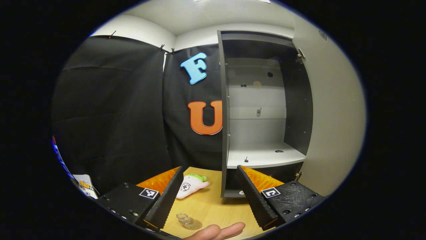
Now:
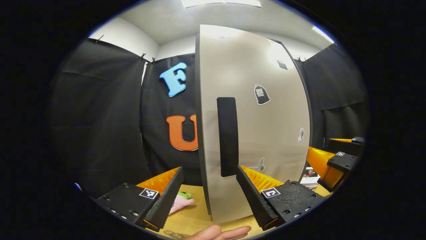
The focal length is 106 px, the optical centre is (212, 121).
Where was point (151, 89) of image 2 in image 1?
[173, 77]
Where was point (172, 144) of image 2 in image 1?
[193, 128]
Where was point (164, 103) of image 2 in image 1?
[186, 90]
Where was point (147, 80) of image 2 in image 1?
[168, 69]
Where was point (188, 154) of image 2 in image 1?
[208, 137]
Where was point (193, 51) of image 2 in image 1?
[212, 43]
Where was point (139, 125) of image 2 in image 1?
[161, 111]
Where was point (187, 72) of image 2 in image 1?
[207, 61]
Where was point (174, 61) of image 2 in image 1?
[194, 51]
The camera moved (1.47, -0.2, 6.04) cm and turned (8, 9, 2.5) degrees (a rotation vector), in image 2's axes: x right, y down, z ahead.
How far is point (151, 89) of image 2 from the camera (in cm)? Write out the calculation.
In image 1: (173, 77)
Lens distortion: too large to triangulate
Estimated depth ≈ 75.9 cm
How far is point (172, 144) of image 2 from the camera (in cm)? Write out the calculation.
In image 1: (193, 128)
Lens distortion: too large to triangulate
Estimated depth ≈ 69.3 cm
